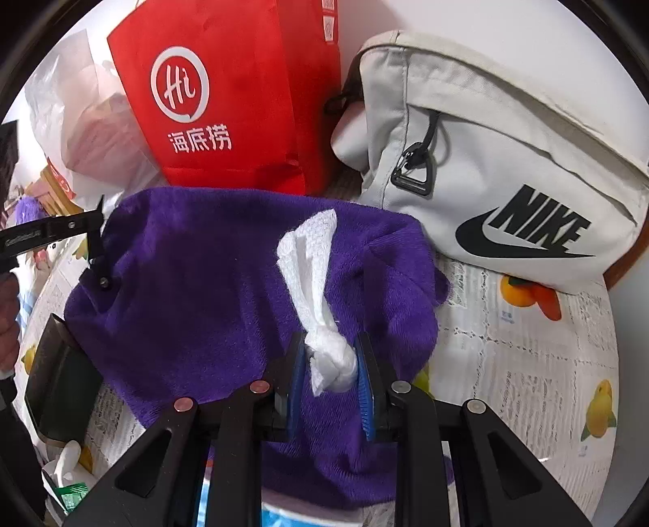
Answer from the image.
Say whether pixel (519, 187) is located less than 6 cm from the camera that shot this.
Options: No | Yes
No
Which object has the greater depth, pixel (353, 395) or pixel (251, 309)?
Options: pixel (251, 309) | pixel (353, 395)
pixel (251, 309)
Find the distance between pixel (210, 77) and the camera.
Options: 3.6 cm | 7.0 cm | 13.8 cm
13.8 cm
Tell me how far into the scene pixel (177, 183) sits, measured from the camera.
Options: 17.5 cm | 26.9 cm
26.9 cm
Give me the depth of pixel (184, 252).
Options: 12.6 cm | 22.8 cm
22.8 cm
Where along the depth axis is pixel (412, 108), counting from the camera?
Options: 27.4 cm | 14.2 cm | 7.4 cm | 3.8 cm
14.2 cm
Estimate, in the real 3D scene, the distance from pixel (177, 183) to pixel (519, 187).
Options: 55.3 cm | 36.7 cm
36.7 cm
